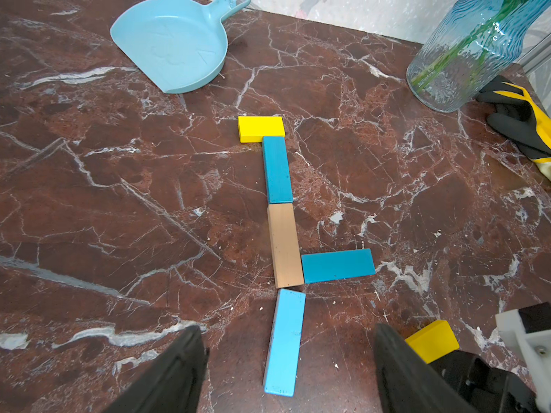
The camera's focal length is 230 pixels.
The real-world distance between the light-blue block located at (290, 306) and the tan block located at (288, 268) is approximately 3.6 centimetres.
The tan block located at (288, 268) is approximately 3.1 centimetres in width.
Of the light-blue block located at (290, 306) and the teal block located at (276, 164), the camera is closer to the light-blue block.
